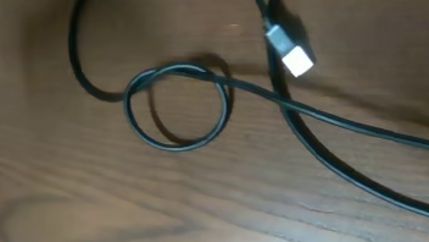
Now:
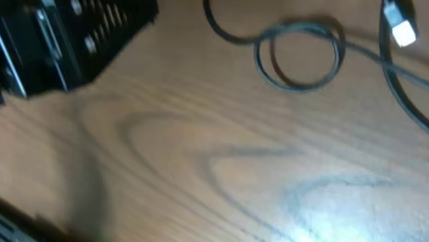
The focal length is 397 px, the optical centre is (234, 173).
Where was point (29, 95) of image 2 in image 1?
moved
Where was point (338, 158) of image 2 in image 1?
[245, 229]
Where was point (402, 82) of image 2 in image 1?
[307, 121]
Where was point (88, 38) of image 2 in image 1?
moved
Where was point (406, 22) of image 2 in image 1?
[298, 47]
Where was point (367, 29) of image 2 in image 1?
[255, 63]
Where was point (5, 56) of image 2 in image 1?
moved
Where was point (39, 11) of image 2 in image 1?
moved
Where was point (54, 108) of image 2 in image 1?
out of view
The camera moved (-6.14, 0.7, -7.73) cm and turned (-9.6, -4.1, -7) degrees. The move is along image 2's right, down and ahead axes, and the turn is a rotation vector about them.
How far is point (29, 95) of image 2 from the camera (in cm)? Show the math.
Match in image 1: it moved, so can't triangulate
Depth by eye ~ 22.5 cm
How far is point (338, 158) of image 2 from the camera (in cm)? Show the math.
Match in image 1: (245, 229)
Lens distortion: small
With the camera's turn undone = (245, 229) rotated by (9.6, 4.1, 7) degrees = (270, 165)
Parallax in x = 270 - 338 = -68 px
Pixels from centre = 270 - 234 = 36 px
Depth = (focal length * move right - pixels from centre * move ahead) / parallax = (397 * (-6.14) - 36 * (-7.73)) / (-68) = (-2437.58 - (-278.28)) / (-68) = -2159.3 / (-68) = 31.8 cm
